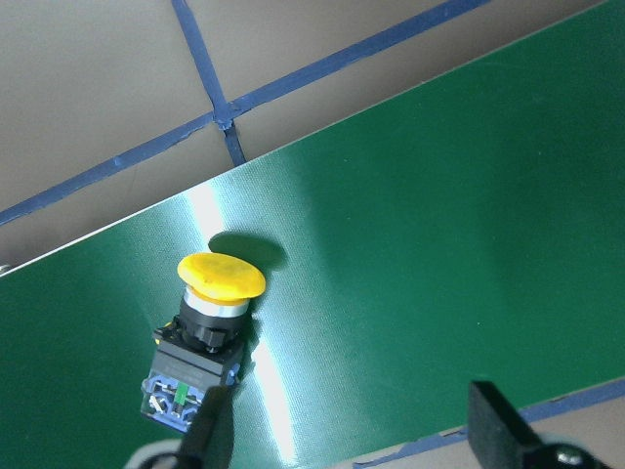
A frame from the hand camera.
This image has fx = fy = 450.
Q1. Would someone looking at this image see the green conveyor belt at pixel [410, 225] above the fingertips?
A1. Yes.

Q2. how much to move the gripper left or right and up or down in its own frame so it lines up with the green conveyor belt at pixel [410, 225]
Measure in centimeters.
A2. Right by 3.1 cm / up by 5.9 cm.

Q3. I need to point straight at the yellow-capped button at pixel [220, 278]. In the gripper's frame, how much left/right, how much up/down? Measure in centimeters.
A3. Left by 5.4 cm / up by 3.5 cm.

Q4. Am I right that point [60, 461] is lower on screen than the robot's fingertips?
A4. Yes.

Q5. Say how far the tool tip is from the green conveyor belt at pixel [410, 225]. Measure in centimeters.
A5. Roughly 8.1 cm.

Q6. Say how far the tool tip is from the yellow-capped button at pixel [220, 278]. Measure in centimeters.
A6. Roughly 7.9 cm.

